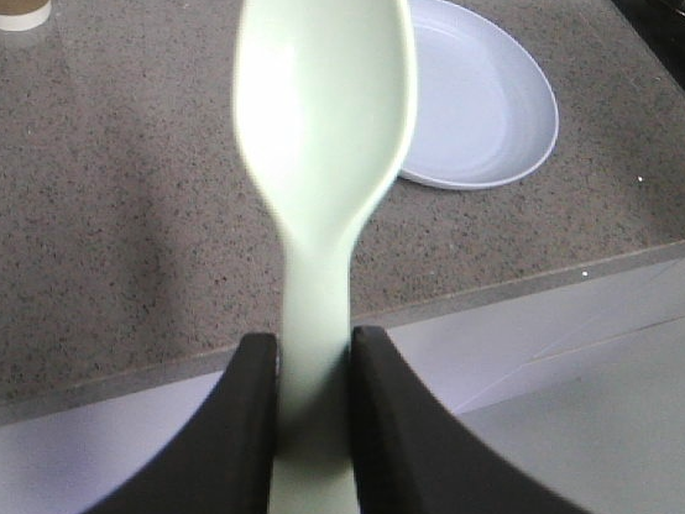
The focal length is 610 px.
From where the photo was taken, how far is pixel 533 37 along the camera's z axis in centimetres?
63.0

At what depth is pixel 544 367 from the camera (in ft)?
3.309

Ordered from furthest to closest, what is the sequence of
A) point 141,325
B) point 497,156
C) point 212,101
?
1. point 497,156
2. point 212,101
3. point 141,325

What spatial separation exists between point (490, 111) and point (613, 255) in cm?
15.9

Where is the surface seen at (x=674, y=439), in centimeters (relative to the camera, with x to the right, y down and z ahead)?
(73.8, 40.4, 143.6)

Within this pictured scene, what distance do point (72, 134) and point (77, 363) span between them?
6.77 inches

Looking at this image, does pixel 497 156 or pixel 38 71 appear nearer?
pixel 38 71

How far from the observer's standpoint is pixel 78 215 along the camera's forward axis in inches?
15.72

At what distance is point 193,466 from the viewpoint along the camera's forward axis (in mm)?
74

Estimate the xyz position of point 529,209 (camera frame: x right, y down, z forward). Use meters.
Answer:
(0.155, -0.040, 0.511)

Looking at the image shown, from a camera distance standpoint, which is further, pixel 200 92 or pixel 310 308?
pixel 200 92

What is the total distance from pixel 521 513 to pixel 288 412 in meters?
0.049

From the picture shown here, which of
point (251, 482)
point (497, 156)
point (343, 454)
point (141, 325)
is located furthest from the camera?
point (497, 156)

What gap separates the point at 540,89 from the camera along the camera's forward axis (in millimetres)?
549

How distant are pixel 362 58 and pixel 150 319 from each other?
297 millimetres

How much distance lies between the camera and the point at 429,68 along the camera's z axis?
550mm

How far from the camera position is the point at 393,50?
0.121 meters

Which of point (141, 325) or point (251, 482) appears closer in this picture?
point (251, 482)

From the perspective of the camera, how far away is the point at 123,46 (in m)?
0.479

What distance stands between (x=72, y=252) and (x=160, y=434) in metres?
0.202

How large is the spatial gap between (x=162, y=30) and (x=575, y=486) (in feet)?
4.010

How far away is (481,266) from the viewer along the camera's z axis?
0.470m

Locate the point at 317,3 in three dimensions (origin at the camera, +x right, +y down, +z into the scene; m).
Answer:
(-0.005, -0.053, 0.123)
